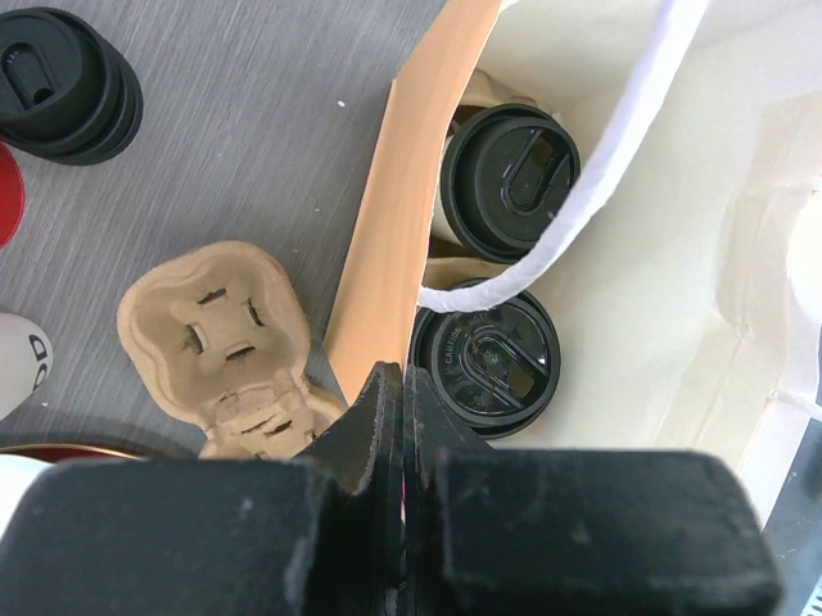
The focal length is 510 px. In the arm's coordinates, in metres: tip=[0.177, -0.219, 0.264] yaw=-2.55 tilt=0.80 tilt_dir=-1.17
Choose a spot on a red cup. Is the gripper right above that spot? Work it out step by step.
Red cup: pixel (13, 195)
Where the gripper would land: (342, 302)
Offset right in the picture ≈ -0.216 m
Offset up in the picture ≈ 0.075 m
Picture right, in the arm's axes = (cos(yaw), sin(yaw)) = (cos(-2.55), sin(-2.55)) = (-0.830, -0.558)
Picture up, in the arm's axes = (-sin(yaw), cos(yaw)) = (0.558, -0.830)
Move = offset right · picture right + offset up · picture up = -0.216 · (-0.830, -0.558) + 0.075 · (0.558, -0.830) = (0.221, 0.058) m
Goal = tip + move = (0.177, -0.219) + (0.221, 0.058) = (0.398, -0.161) m
Distance to move = √(0.221² + 0.058²) = 0.228 m
Lined up (within 0.02 m)? 0.228 ≥ 0.02, so no
